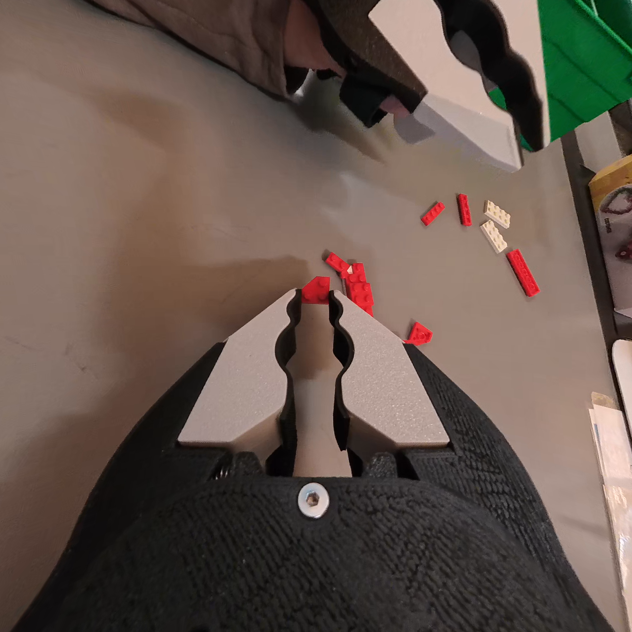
What's the depth to the surface at (223, 107)? Round it. Answer in a sentence.
The camera is 19 centimetres from the surface at (223, 107).
What's the camera's distance to the surface at (627, 194)? Round it. Tell me briefly.
Depth: 33 centimetres.
Work out how far the surface at (61, 23) is from the camera's viewpoint. Round it. Tell me briefly.
16 centimetres, roughly.
The surface at (120, 185) to the surface at (252, 422), how far? Round it. Tell me briefly.
Somewhere around 16 centimetres.
Does the surface at (120, 185) lie beyond 30 centimetres of the camera? Yes or no?
no
Work out which of the surface at (329, 458) and the surface at (252, 422) is closer to the camera. Answer in a sentence.
The surface at (252, 422) is nearer.
Could you estimate how far the surface at (29, 74) is from the camera? Round it. Answer in a sentence.
I'd estimate 14 centimetres.
